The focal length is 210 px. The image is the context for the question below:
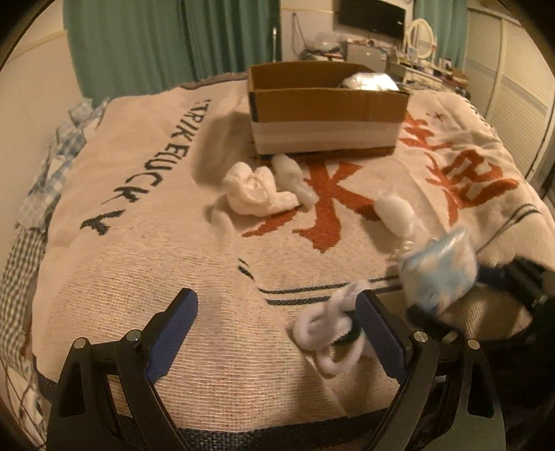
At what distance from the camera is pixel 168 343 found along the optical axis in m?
0.071

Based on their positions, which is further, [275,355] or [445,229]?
[445,229]

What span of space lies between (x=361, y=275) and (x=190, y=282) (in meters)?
0.143

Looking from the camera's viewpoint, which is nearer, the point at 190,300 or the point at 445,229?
the point at 190,300

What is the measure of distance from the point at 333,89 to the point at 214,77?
1.815ft

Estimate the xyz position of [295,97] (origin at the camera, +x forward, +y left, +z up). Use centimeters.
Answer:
(20.2, -2.2, 15.0)

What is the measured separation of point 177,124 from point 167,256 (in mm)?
333

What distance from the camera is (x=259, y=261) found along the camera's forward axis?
19.6 cm

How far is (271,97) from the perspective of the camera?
0.659 feet

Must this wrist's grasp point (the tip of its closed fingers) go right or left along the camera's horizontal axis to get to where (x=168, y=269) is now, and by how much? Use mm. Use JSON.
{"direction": "left", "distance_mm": 68}

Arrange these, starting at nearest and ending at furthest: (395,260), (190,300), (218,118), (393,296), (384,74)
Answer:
(190,300), (393,296), (395,260), (384,74), (218,118)

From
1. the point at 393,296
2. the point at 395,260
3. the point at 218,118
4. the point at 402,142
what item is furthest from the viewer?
the point at 218,118

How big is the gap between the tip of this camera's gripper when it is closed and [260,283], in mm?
54

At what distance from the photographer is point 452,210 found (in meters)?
0.200

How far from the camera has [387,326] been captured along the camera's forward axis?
0.244 feet

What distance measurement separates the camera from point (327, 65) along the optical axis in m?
0.305

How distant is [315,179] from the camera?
26.3 centimetres

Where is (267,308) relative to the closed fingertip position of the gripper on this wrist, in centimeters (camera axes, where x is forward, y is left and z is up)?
(1.8, 0.5, -1.9)

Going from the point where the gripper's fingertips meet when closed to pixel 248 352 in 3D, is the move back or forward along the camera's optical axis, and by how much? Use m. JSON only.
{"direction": "back", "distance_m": 0.028}

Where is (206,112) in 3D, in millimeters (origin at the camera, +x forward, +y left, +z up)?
(392, 147, 261)

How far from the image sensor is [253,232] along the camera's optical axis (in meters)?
0.217

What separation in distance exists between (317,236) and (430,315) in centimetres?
13.1

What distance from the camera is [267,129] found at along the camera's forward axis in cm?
23.5

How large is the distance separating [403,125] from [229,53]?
2.088 m

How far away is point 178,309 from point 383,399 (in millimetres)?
157

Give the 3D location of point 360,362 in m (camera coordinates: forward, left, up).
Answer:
(0.133, -0.066, -0.099)
